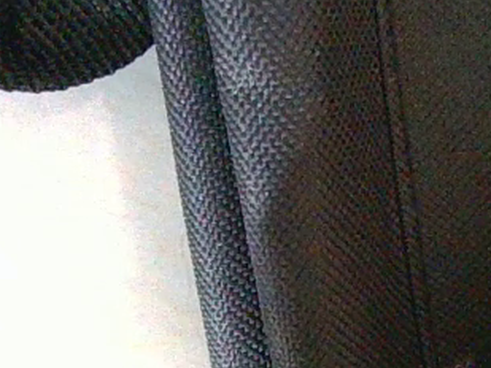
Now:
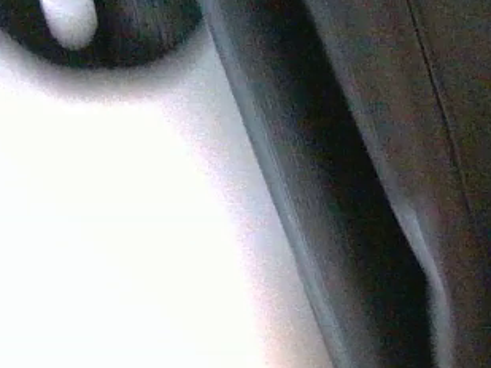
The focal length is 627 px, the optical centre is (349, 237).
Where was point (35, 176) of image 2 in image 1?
[121, 123]
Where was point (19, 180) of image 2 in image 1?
[102, 126]
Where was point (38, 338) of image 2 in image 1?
[113, 323]
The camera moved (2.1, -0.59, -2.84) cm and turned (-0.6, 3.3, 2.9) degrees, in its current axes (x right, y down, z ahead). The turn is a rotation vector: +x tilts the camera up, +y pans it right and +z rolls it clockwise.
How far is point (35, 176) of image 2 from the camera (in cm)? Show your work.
Same point in image 1: (121, 123)
Lens distortion: small
With the camera's turn undone = (121, 123) rotated by (0.6, -3.3, -2.9) degrees = (73, 126)
Disparity in y = 126 - 176 = -50 px
Pixels from centre = 126 - 237 = -111 px
Depth = (focal length × move down - pixels from centre × move ahead) / disparity = (627 × (-0.59) - (-111) × (-2.84)) / (-50) = (-369.93 - 315.24) / (-50) = -685.17 / (-50) = 13.7 cm
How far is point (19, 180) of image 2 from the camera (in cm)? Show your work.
Same point in image 1: (102, 126)
Lens distortion: small
With the camera's turn undone = (102, 126) rotated by (0.6, -3.3, -2.9) degrees = (53, 130)
Disparity in y = 130 - 180 = -50 px
Pixels from centre = 130 - 237 = -107 px
Depth = (focal length × move down - pixels from centre × move ahead) / disparity = (627 × (-0.59) - (-107) × (-2.84)) / (-50) = (-369.93 - 303.88) / (-50) = -673.81 / (-50) = 13.5 cm
